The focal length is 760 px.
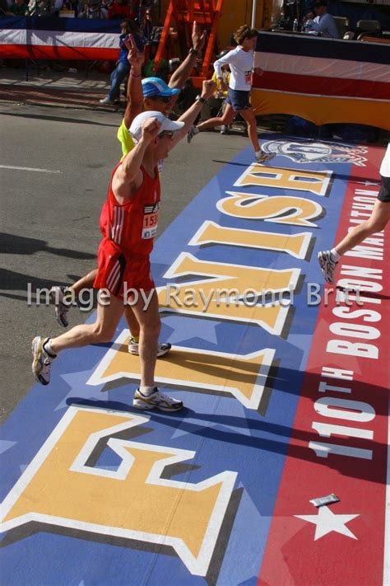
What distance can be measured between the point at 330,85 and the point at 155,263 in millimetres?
7571

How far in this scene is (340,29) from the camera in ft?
58.9

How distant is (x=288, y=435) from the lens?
509 centimetres

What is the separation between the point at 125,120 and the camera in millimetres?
5961

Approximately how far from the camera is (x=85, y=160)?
1180 centimetres

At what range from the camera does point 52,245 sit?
8227 millimetres

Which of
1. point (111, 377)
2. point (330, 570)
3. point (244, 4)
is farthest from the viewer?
point (244, 4)

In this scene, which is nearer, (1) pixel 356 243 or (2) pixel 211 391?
(2) pixel 211 391

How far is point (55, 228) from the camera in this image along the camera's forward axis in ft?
28.7

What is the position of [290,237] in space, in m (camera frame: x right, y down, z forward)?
(1.10, -0.64, 8.84)

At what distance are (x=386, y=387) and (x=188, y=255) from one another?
3065 millimetres

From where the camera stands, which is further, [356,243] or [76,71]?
[76,71]

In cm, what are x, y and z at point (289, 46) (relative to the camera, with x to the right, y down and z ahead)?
(172, -449, 1396)

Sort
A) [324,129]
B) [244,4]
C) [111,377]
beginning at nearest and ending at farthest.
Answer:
1. [111,377]
2. [324,129]
3. [244,4]

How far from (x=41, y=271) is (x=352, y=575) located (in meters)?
4.61

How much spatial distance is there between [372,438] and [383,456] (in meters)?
0.21

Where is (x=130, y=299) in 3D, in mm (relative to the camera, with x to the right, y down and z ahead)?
(-417, 42, 4934)

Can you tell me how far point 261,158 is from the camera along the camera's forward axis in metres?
11.8

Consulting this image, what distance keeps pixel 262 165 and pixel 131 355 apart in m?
6.63

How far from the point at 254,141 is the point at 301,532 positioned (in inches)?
329

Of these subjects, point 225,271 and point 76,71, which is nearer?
point 225,271

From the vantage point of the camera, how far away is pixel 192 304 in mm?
7051

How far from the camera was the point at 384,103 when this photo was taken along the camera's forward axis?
13.9 metres
